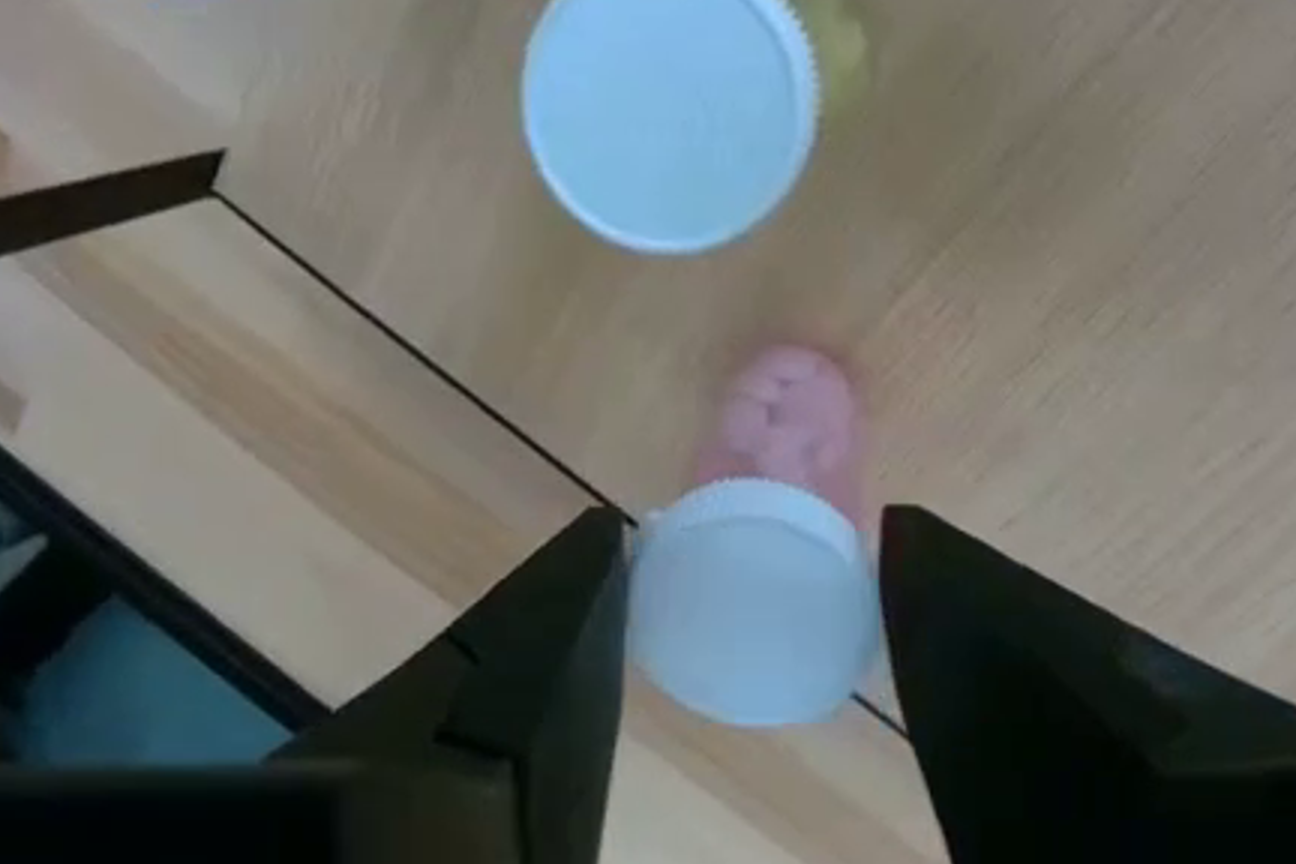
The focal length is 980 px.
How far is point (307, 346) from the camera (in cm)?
24.3
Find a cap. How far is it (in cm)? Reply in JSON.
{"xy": [670, 82], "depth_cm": 8.5}
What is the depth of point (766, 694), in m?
0.101
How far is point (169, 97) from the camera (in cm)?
22.9
